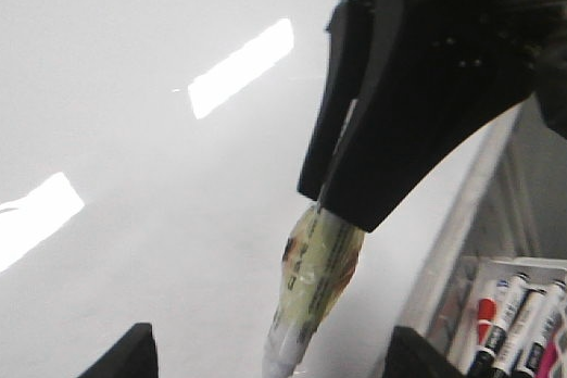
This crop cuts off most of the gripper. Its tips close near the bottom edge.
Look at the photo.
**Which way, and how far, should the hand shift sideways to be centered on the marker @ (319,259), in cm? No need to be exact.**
2 cm to the right.

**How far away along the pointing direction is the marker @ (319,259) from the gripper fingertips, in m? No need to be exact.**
0.07 m.

